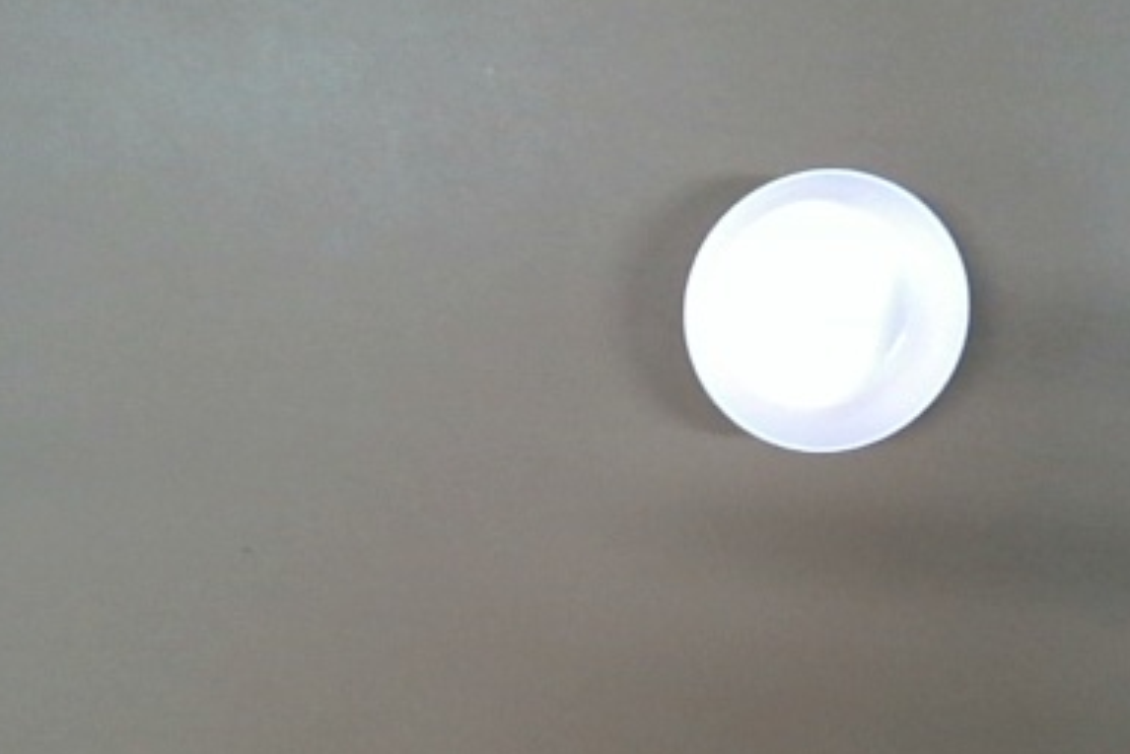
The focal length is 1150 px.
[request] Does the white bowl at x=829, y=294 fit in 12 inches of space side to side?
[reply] Yes.
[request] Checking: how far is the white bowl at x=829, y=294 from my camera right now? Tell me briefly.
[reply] The white bowl at x=829, y=294 lies at roughly 51.9 centimetres from the camera.
